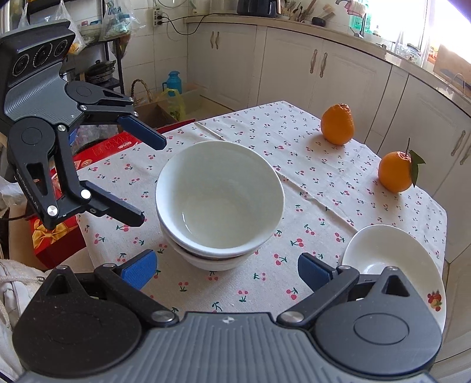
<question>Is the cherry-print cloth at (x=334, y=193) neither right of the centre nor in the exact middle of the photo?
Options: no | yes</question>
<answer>no</answer>
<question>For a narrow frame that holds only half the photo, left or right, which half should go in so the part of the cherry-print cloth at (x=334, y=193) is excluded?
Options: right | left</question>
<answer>left</answer>
